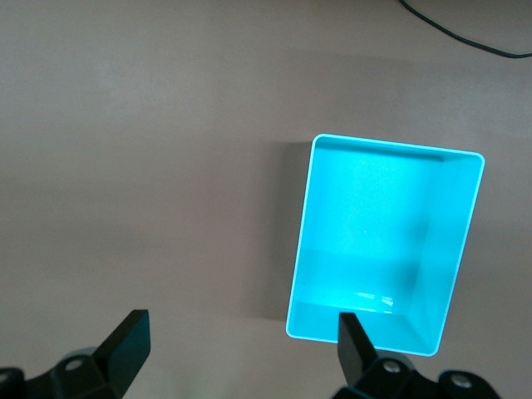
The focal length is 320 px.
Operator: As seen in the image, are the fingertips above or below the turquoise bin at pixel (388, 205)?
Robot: In the image, the fingertips are below the turquoise bin at pixel (388, 205).
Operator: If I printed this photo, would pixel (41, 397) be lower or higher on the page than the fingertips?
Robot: Pixel (41, 397) is lower in the photo.
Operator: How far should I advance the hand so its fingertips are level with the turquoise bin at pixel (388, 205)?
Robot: Close to 37.2 centimetres.
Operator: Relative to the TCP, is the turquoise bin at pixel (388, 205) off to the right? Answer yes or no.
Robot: Yes
